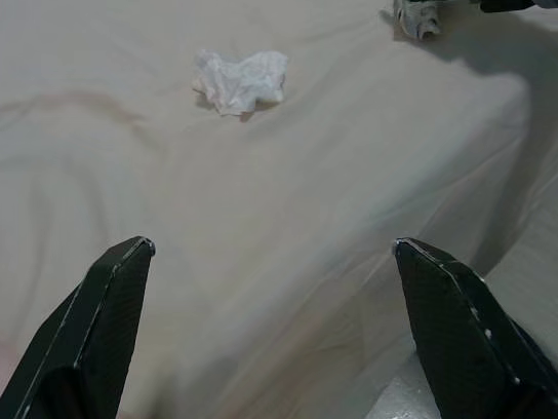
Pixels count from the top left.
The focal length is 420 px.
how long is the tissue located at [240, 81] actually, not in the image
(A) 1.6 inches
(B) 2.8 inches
(B) 2.8 inches
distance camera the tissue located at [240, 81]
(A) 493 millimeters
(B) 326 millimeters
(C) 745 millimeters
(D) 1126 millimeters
(B) 326 millimeters
